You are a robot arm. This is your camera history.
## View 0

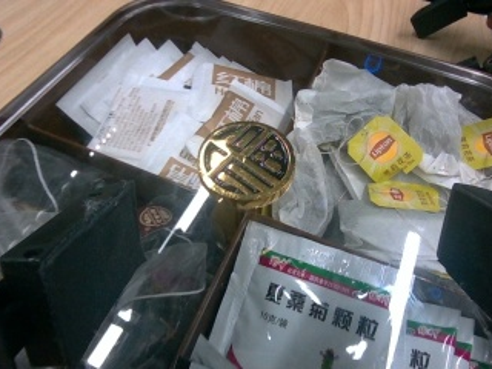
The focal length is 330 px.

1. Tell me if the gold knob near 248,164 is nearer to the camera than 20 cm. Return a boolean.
True
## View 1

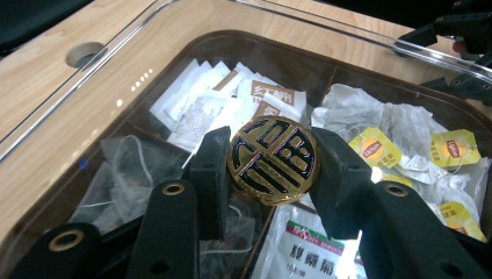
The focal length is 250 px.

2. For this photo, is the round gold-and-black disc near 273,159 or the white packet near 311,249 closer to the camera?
Pretty sure it's the round gold-and-black disc.
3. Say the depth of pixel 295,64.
The depth is 23.5 cm.
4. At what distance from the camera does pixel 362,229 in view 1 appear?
Maybe 7.5 cm.
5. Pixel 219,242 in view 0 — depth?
It's about 14.1 cm away.
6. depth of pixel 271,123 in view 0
It's 20.6 cm away.
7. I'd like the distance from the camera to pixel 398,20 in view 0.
Somewhere near 30.8 cm.
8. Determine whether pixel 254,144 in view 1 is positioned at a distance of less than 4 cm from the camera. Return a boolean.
False
